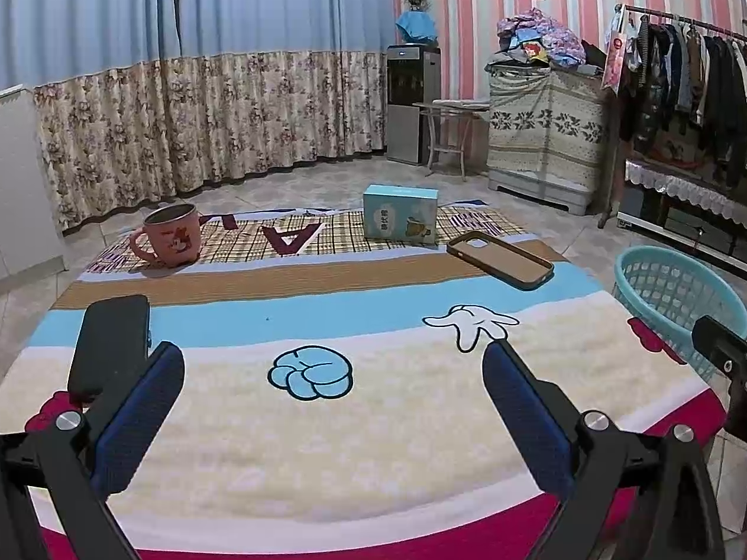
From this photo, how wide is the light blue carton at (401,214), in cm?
10.5 cm.
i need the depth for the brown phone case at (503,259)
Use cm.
45.6 cm.
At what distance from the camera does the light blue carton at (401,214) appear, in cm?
51.9 cm.
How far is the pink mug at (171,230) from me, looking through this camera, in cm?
45.1 cm.
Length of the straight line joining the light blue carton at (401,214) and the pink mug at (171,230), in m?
0.320 m.
